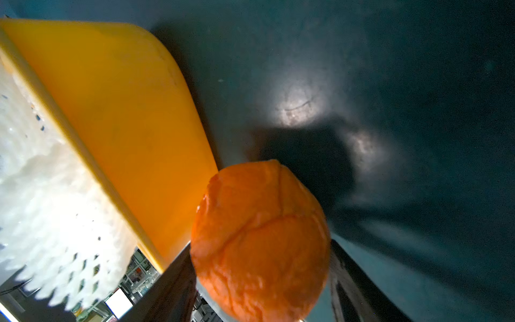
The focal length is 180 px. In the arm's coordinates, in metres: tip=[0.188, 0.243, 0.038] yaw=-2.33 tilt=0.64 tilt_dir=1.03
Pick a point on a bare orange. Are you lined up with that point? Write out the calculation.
Bare orange: at (259, 242)
Spot straight below the gripper: (290, 208)
Offset right in the image ≈ 0.006 m, ignoring height (the point only appears left of the landing spot because of the viewpoint)
Offset up in the image ≈ 0.027 m, ignoring height (the point only appears below the landing spot because of the viewpoint)
Image right, in the arm's axes = (cos(yaw), sin(yaw)) = (cos(-2.33), sin(-2.33)) = (-0.688, -0.725)
Image up, in the arm's axes = (-sin(yaw), cos(yaw)) = (0.725, -0.688)
Move = offset right × image right + offset up × image up = 0.006 × (-0.688, -0.725) + 0.027 × (0.725, -0.688) = (0.015, -0.023) m
New position = tip + move = (0.188, 0.243) + (0.015, -0.023) = (0.203, 0.220) m
Distance to move = √(0.015² + (-0.023)²) = 0.027 m
Lined up (within 0.02 m)? 0.027 ≥ 0.02, so no
